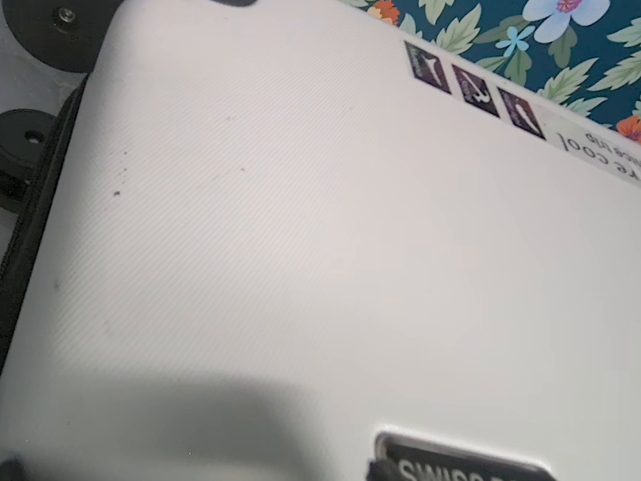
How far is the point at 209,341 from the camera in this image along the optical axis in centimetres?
10.8

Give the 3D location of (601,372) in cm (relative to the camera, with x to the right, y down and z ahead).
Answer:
(8.0, 3.5, 18.0)

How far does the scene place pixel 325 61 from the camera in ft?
0.634

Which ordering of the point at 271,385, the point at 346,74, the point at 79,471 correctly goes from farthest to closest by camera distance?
the point at 346,74 → the point at 271,385 → the point at 79,471

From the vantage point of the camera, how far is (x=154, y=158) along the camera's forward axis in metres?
0.126

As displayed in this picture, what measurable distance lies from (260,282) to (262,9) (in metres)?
0.113

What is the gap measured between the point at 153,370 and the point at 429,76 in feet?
0.582

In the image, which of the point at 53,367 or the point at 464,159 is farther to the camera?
the point at 464,159

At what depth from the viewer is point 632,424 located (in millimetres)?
175

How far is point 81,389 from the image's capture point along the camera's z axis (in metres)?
0.089

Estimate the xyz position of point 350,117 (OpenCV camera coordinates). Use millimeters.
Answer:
(9, -40, 181)

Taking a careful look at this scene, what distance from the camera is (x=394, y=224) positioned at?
16.2cm

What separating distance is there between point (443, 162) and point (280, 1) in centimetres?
8.5

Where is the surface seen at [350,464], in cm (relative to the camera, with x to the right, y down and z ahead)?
(0.5, 4.2, 11.2)

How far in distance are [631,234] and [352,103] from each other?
0.140 metres

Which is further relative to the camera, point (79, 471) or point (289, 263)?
point (289, 263)

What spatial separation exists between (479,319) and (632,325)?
7.5 cm

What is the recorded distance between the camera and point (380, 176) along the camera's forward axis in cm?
17.1

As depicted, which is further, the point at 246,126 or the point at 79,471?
the point at 246,126

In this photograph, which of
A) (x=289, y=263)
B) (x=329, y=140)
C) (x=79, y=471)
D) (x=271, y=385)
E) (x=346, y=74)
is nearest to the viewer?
(x=79, y=471)

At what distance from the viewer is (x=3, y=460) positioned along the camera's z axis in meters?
0.079

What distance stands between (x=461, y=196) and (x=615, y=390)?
0.068m

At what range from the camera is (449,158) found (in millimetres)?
201
